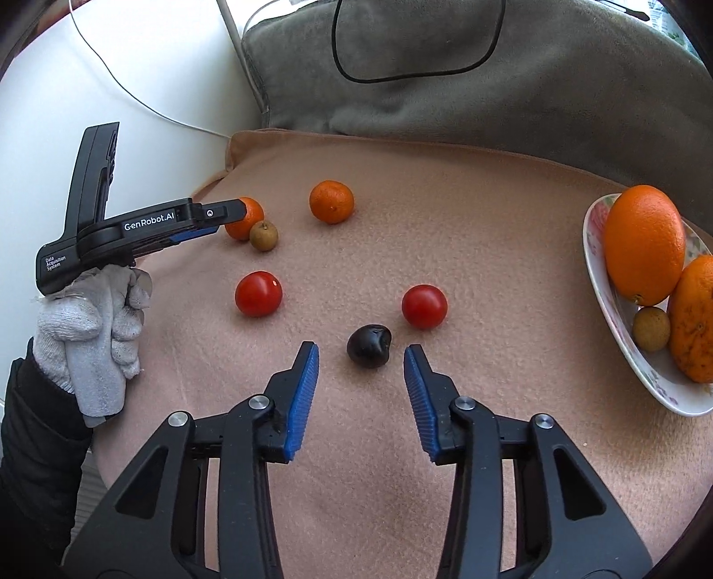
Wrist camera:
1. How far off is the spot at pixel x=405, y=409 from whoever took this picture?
about 0.124 meters
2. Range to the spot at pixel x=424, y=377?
about 0.091 meters
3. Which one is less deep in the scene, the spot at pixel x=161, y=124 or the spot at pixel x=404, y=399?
the spot at pixel x=404, y=399
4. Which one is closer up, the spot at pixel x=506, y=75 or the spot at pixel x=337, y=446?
the spot at pixel x=337, y=446
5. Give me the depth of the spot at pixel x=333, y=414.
about 0.128 meters
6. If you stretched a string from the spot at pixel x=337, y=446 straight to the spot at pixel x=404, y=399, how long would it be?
about 0.041 meters
